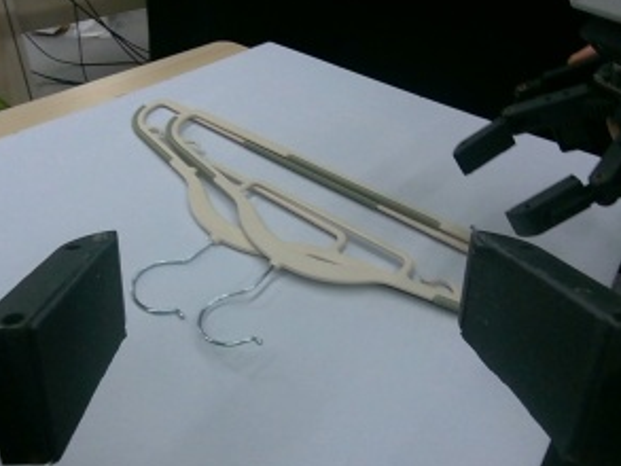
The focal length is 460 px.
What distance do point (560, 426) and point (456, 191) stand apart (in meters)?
0.382

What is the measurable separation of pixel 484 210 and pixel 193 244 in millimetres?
255

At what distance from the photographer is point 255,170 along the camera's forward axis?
429 mm

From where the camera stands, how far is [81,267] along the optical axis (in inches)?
3.06

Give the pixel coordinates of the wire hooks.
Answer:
(200, 318)

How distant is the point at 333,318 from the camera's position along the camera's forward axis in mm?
313

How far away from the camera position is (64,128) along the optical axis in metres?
0.444

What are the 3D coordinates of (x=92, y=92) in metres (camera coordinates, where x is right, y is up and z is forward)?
(-0.270, 0.175, 0.539)

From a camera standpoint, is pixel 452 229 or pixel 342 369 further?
pixel 452 229

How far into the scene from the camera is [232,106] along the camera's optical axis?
1.686 feet

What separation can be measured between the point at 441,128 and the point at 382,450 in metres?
0.377

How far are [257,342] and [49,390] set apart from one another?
0.755ft

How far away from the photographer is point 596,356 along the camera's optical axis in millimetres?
71

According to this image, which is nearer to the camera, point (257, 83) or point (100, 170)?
point (100, 170)

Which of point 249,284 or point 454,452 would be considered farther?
point 249,284

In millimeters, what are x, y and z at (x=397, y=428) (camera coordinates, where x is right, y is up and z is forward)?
(47, -108, 263)

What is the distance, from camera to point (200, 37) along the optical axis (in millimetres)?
1379

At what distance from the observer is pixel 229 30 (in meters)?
1.355
